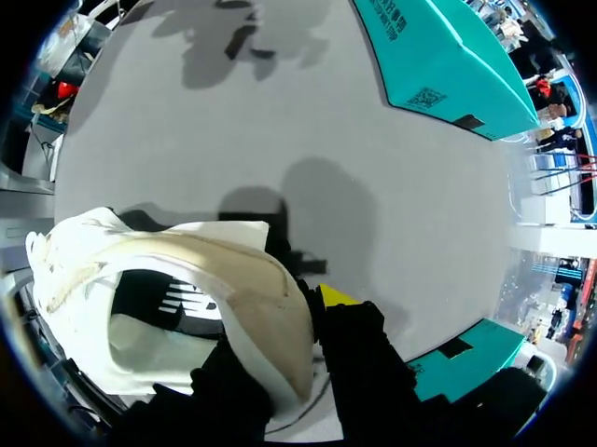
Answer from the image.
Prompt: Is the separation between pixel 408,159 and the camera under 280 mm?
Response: Yes.

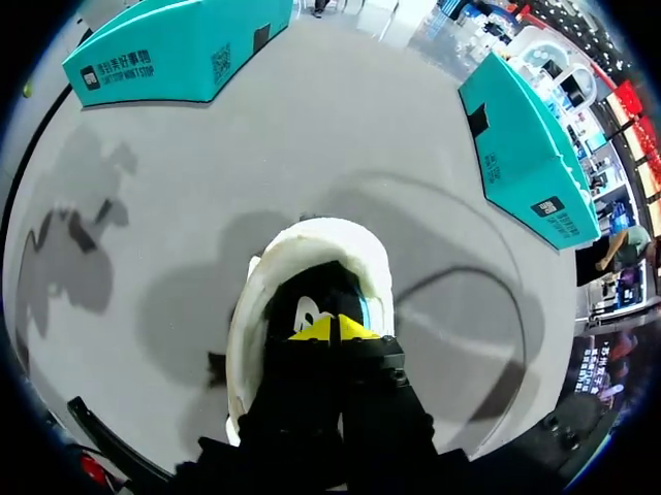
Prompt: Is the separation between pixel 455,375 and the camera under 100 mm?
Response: No.

